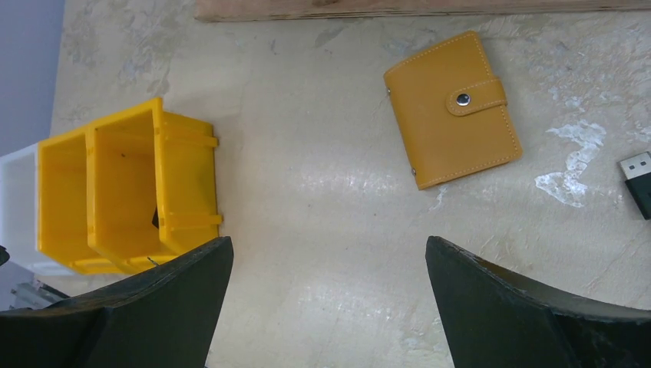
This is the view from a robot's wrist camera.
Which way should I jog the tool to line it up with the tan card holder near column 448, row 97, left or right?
right

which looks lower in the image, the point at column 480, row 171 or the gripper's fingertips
the gripper's fingertips

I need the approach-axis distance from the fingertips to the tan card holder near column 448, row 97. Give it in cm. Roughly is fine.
14 cm

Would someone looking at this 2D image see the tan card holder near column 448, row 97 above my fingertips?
yes

